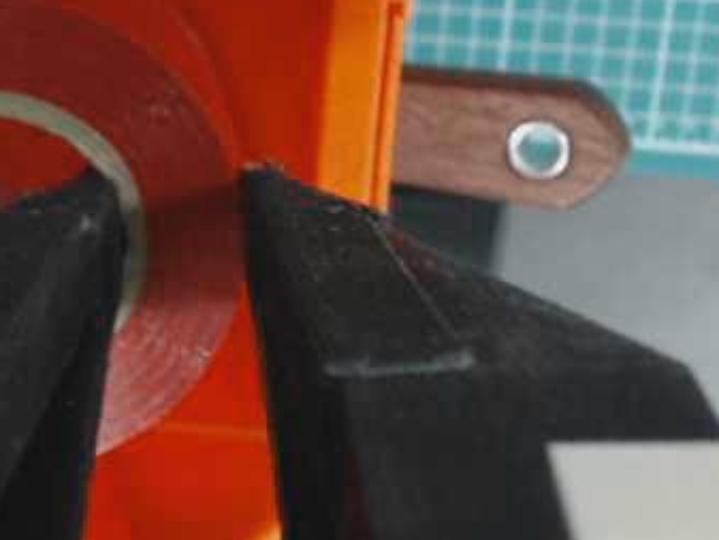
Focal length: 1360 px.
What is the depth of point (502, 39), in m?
0.437
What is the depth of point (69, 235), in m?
0.128
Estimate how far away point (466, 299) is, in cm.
10.8
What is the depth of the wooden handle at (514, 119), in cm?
26.3
